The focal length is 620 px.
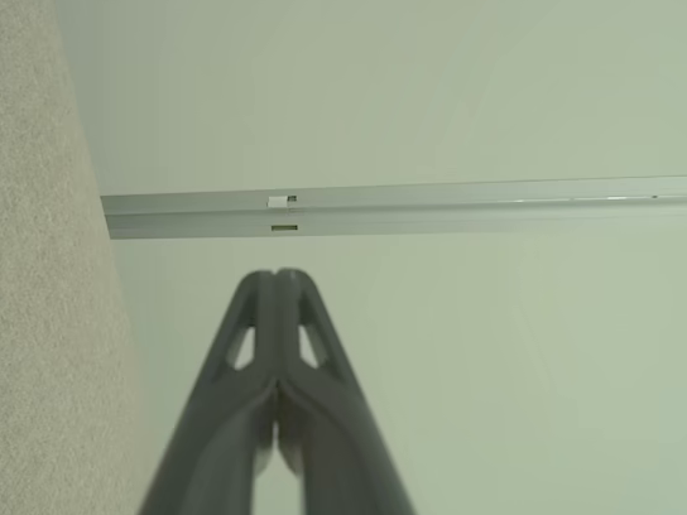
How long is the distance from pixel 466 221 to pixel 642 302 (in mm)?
306

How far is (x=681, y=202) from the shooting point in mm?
828

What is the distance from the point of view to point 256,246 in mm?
832

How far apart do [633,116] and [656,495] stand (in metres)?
0.758

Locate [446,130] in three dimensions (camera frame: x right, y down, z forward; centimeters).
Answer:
(12.2, -15.4, 75.9)

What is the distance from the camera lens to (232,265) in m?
0.841

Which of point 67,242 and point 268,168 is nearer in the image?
point 67,242

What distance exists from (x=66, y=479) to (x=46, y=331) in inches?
3.52

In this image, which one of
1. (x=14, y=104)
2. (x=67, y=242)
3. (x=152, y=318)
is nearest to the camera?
(x=14, y=104)

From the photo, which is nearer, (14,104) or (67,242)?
(14,104)

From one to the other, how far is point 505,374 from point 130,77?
2.311 ft

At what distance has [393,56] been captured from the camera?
2.303 feet

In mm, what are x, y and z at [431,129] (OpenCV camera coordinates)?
(104, -155, 756)

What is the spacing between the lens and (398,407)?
3.352 ft

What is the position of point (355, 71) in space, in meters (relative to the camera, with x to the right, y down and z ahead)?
(0.014, -0.214, 0.707)

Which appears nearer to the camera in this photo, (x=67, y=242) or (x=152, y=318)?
(x=67, y=242)

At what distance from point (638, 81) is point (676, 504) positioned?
82.8 cm

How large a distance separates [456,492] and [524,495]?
125 mm

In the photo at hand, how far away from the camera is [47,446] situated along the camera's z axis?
311mm

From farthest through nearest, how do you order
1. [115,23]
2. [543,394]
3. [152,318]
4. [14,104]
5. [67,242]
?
[543,394]
[152,318]
[115,23]
[67,242]
[14,104]

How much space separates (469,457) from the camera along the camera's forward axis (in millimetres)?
1101

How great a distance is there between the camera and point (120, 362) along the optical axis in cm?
46.7

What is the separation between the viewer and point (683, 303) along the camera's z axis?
948 millimetres
